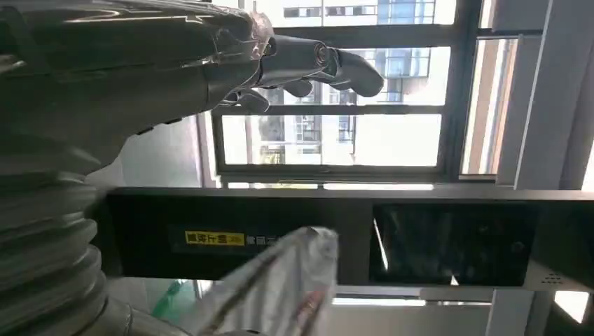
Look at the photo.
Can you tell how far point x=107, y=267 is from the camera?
37.3 cm.

